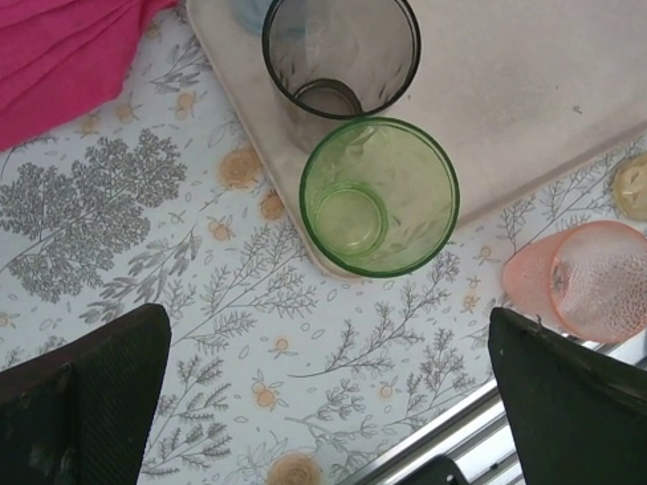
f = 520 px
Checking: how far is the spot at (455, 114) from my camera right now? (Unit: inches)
approximately 16.5 in
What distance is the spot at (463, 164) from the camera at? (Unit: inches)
approximately 16.4 in
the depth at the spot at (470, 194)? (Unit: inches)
approximately 16.3 in
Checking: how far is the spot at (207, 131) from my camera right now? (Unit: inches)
approximately 16.0 in
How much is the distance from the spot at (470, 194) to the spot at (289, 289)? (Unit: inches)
approximately 6.4 in
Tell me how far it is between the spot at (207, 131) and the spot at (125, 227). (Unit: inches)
approximately 3.8 in
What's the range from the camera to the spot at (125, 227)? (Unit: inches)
approximately 15.6 in
